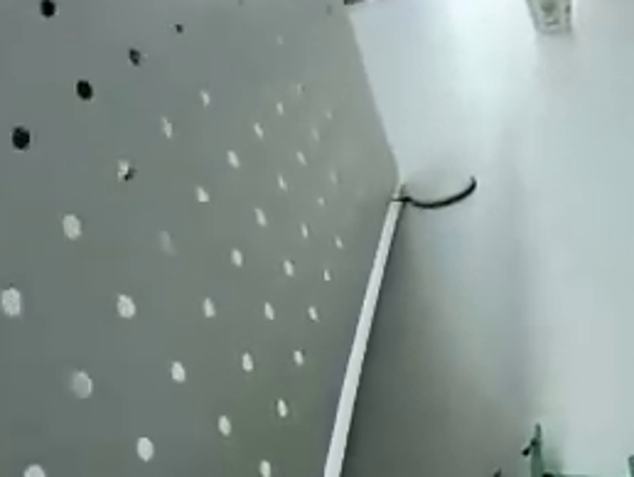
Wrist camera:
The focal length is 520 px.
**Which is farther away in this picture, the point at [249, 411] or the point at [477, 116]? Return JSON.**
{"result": "point at [477, 116]"}

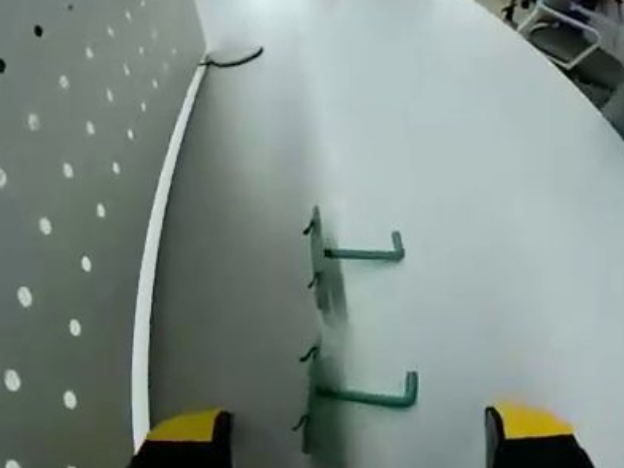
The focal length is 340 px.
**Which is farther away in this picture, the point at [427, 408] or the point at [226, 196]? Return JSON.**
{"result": "point at [226, 196]"}

